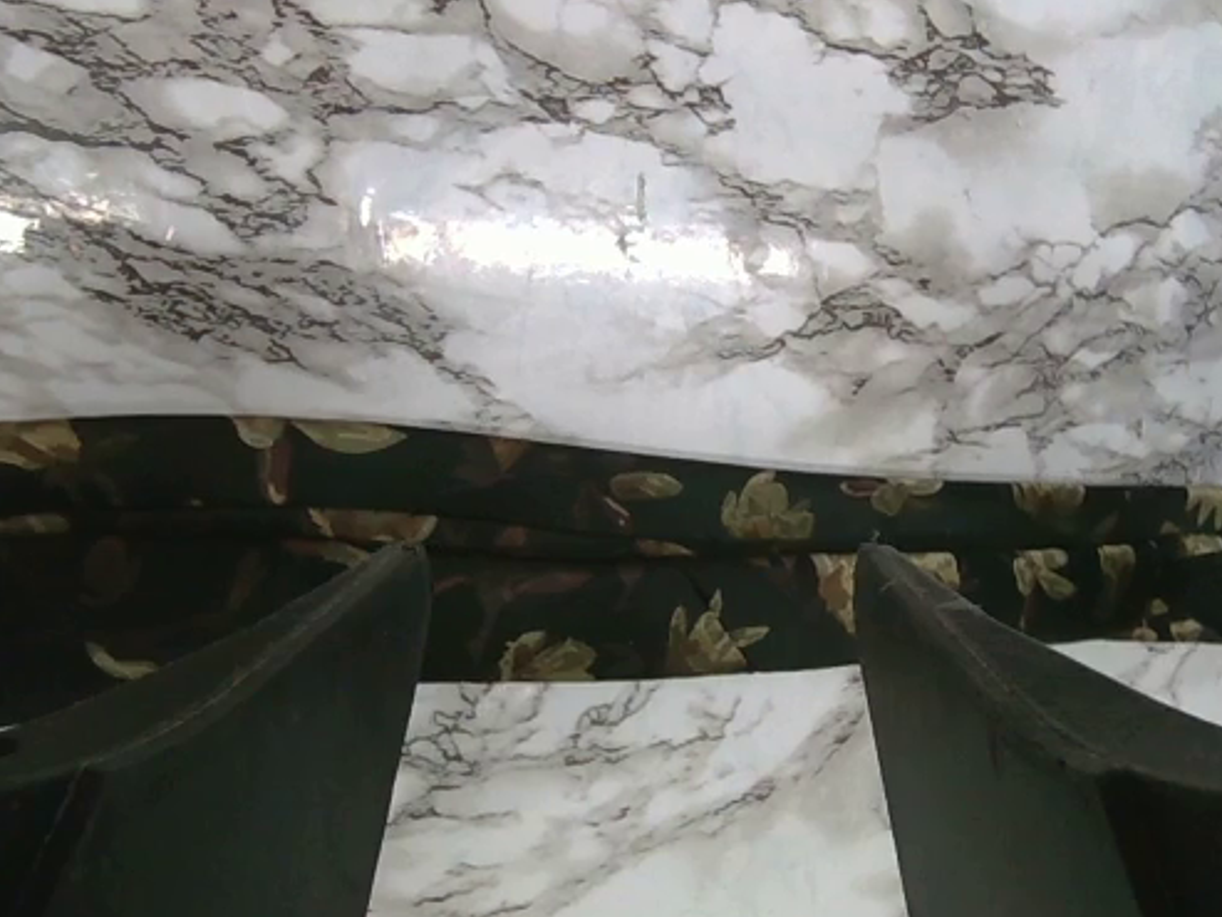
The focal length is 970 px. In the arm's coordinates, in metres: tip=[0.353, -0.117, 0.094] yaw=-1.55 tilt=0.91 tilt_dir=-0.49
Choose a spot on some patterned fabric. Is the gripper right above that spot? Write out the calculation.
Patterned fabric: pixel (55, 556)
Spot straight below the gripper: (465, 498)
Offset right in the image ~ -0.078 m
Offset up in the image ~ -0.003 m
Image right, in the arm's axes = (cos(yaw), sin(yaw)) = (cos(-1.55), sin(-1.55)) = (0.021, -1.000)
Image up, in the arm's axes = (-sin(yaw), cos(yaw)) = (1.000, 0.021)
Move = offset right * image right + offset up * image up = -0.078 * (0.021, -1.000) + (-0.003) * (1.000, 0.021) = (-0.005, 0.078) m
Target = tip + move = (0.353, -0.117) + (-0.005, 0.078) = (0.348, -0.039) m
Length of the move = sqrt((-0.005)**2 + 0.078**2) = 0.078 m
Lined up (within 0.02 m)? 0.078 >= 0.02, so no
